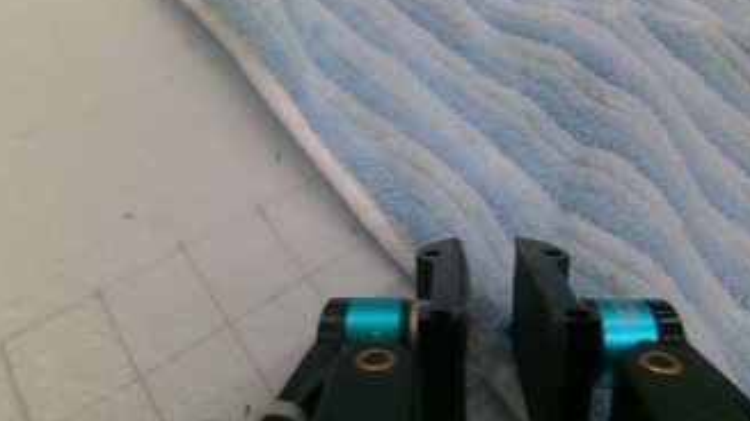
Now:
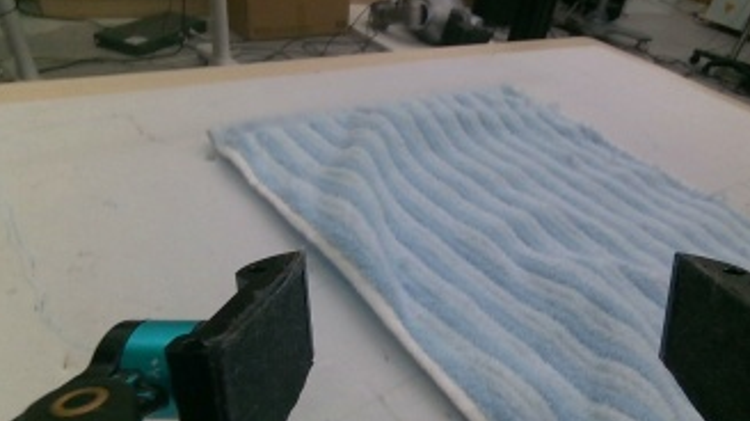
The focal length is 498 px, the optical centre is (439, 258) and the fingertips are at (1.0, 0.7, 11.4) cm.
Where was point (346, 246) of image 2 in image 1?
[223, 4]
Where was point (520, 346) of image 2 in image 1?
[469, 133]
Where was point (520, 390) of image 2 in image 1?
[454, 194]
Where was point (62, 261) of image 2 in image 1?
out of view
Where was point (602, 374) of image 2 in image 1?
[581, 170]
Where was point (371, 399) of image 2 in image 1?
[247, 211]
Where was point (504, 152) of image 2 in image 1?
out of view
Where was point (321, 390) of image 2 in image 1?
[179, 201]
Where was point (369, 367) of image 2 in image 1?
[251, 169]
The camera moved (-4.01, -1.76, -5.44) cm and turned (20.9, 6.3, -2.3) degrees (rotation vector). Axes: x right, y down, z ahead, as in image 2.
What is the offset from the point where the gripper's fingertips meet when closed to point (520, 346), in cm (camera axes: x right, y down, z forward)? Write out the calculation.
In image 1: (469, 133)
Lens distortion: small
With the camera's turn undone = (469, 133) rotated by (-20.9, -6.3, 2.3) degrees = (415, 318)
Shift in x = 415 - 520 = -105 px
Pixels from centre = 415 - 439 = -24 px
Depth = (focal length * move right - pixels from centre * move ahead) / shift = (498 * (-4.01) - (-24) * (-5.44)) / (-105) = (-1996.98 - 130.56) / (-105) = -2127.54 / (-105) = 20.3 cm
Right of the camera = (x - centre x) * depth / focal length = (520 - 439) * 20.3 / 498 = 3.3 cm
Down from the camera = (y - centre y) * depth / focal length = (346 - 258) * 20.3 / 498 = 3.6 cm
From the fingertips = (right, down, depth) - fingertips = (3.3, 3.6, 20.3) - (1.0, 0.7, 11.4) = (2.3, 2.9, 8.9) cm
Between the fingers? no
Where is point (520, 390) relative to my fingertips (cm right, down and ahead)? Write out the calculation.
In image 1: (454, 194)
Lens distortion: small
With the camera's turn undone = (454, 194) rotated by (-20.9, -6.3, 2.3) degrees = (397, 378)
Shift in x = 397 - 520 = -123 px
Pixels from centre = 397 - 439 = -42 px
Depth = (focal length * move right - pixels from centre * move ahead) / shift = (498 * (-4.01) - (-42) * (-5.44)) / (-123) = (-1996.98 - 228.48) / (-123) = -2225.46 / (-123) = 18.1 cm
Right of the camera = (x - centre x) * depth / focal length = (520 - 439) * 18.1 / 498 = 2.9 cm
Down from the camera = (y - centre y) * depth / focal length = (390 - 258) * 18.1 / 498 = 4.8 cm
From the fingertips = (right, down, depth) - fingertips = (2.9, 4.8, 18.1) - (1.0, 0.7, 11.4) = (1.9, 4.1, 6.7) cm
Between the fingers? no
